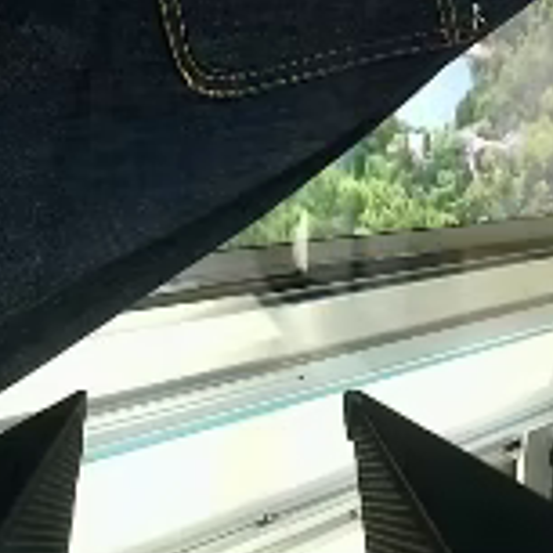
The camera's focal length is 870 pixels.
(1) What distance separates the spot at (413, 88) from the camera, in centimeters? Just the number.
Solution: 40.3
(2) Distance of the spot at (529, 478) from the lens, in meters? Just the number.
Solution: 0.536
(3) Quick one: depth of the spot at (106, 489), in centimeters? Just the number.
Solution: 35.1
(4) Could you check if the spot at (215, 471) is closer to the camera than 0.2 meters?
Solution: No
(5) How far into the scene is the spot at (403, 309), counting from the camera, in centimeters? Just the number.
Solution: 45.7
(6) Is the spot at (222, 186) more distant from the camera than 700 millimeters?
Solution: No
